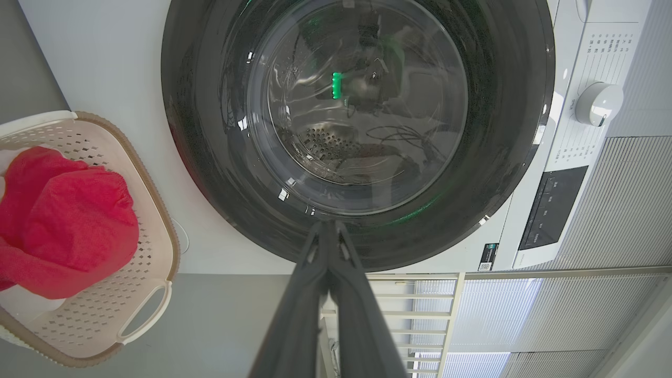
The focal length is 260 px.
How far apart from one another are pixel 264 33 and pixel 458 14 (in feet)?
0.71

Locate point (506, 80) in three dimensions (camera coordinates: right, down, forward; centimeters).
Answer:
(18.9, -11.2, 27.5)

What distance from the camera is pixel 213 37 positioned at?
0.27 metres

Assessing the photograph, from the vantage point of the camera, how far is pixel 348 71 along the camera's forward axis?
32.3 centimetres

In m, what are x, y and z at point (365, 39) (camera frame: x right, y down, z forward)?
(0.037, -0.171, 0.303)

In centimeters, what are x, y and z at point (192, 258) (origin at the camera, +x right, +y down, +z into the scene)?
(-27.0, 14.6, 48.5)

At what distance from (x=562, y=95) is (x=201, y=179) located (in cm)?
48.0

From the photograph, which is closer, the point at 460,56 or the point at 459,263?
the point at 460,56

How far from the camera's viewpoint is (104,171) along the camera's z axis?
1.087ft

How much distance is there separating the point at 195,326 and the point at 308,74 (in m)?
0.68

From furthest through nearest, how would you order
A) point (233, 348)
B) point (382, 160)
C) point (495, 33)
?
point (233, 348) > point (382, 160) > point (495, 33)

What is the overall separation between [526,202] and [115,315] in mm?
603

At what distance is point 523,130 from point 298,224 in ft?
1.01

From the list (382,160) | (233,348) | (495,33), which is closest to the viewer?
(495,33)

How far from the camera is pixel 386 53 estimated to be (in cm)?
30.6

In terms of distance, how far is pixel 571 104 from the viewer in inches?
12.20

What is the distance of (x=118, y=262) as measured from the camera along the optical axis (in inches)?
12.44

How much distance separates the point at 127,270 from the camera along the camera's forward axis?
0.40 metres

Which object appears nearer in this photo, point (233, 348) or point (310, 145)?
point (310, 145)

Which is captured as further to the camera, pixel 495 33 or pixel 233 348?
pixel 233 348

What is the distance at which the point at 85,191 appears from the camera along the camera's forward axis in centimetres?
30.0

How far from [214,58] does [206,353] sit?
2.444 ft

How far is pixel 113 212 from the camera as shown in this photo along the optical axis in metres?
0.32
